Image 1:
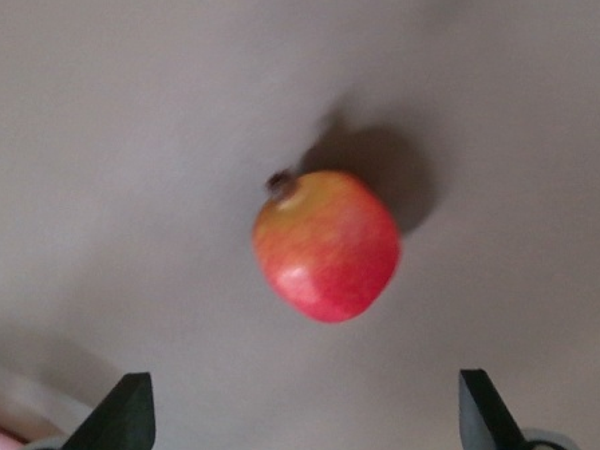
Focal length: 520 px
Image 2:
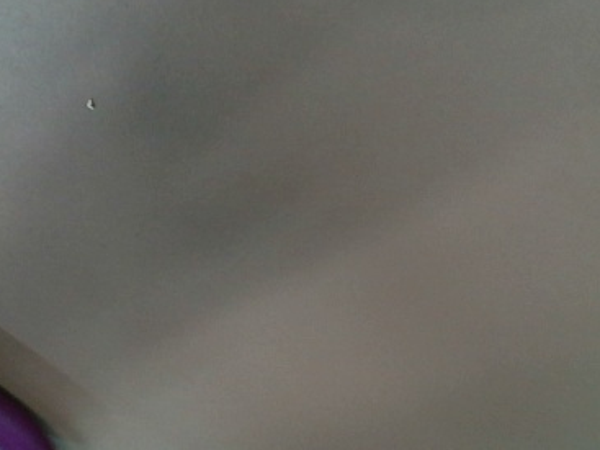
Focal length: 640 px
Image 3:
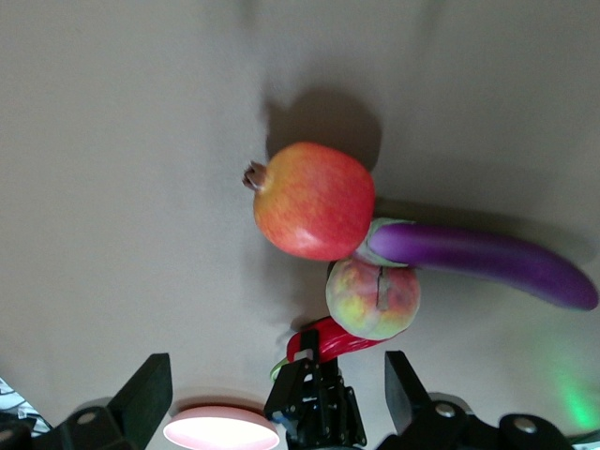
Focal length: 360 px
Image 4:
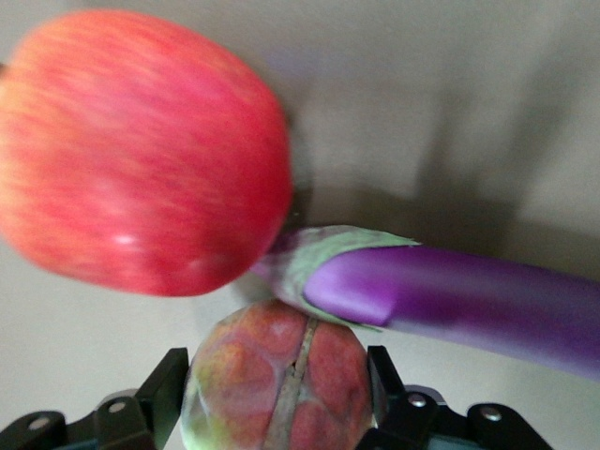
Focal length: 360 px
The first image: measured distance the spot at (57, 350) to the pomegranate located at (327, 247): 12.6 inches.
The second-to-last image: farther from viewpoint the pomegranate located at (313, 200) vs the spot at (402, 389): The pomegranate located at (313, 200).
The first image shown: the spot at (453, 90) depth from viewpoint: 9.7 inches.
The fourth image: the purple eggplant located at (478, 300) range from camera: 4.7 inches.
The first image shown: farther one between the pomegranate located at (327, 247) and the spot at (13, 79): The spot at (13, 79).
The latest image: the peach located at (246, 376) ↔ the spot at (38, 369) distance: 8.5 inches.
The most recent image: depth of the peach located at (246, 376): 4.7 inches.
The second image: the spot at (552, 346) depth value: 17.2 inches.
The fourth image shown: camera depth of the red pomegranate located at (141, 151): 2.8 inches.
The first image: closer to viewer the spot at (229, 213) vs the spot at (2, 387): The spot at (229, 213).
